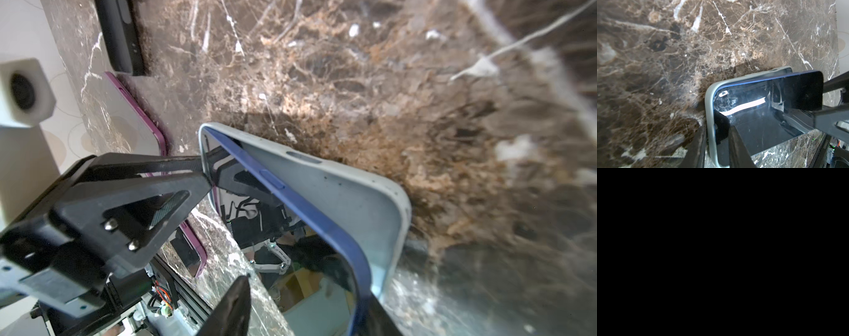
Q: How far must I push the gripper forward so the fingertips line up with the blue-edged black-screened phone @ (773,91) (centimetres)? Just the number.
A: 3
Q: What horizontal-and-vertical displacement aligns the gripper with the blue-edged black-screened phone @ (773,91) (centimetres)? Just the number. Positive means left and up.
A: [-6, +2]
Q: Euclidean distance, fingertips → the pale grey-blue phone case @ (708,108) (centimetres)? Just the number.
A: 2
